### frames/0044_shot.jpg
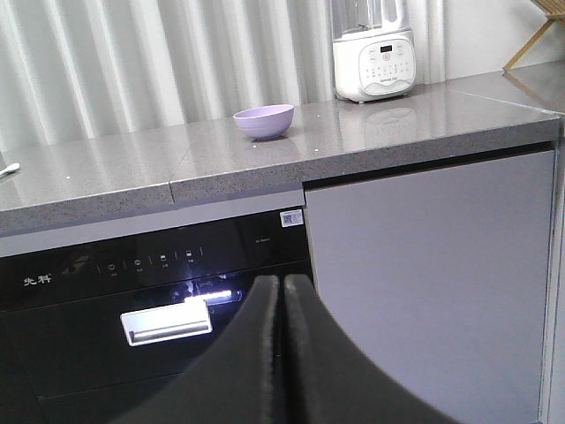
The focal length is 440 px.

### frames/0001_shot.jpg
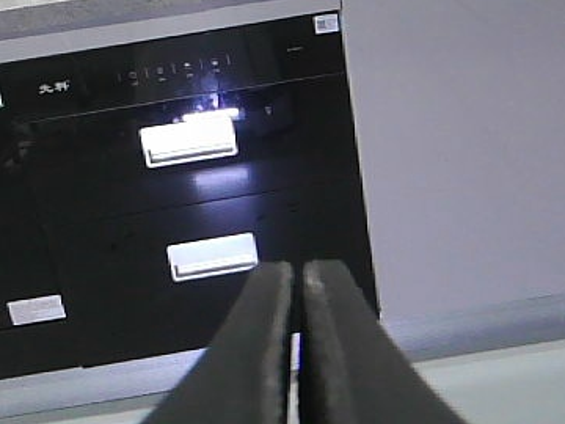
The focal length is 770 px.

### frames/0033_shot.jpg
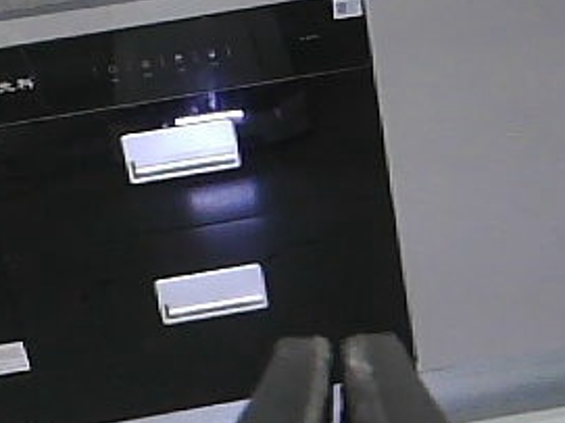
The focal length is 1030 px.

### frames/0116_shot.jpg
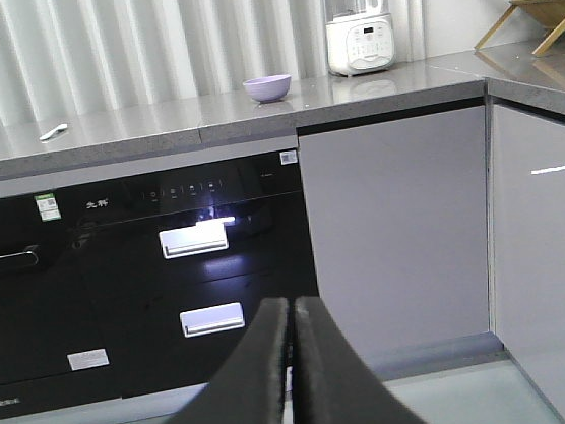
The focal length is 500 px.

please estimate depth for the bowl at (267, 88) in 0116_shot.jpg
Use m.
1.35 metres

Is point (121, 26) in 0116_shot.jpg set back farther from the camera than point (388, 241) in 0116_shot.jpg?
yep

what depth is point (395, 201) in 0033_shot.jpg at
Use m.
1.57 metres

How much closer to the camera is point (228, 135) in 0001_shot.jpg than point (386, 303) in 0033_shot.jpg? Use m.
0.25 metres

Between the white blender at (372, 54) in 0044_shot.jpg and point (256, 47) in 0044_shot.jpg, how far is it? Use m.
0.38 metres

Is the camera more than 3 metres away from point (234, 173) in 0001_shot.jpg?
nope

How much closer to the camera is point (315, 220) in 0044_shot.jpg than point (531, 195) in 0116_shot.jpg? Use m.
0.28 metres

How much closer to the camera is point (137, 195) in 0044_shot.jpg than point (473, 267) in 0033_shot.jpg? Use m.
0.86 metres

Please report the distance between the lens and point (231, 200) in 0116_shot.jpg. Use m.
1.28 metres

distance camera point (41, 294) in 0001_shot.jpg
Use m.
1.53 metres

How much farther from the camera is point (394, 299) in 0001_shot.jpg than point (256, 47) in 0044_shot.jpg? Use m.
0.24 metres

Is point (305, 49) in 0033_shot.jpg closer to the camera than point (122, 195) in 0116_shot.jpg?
nope

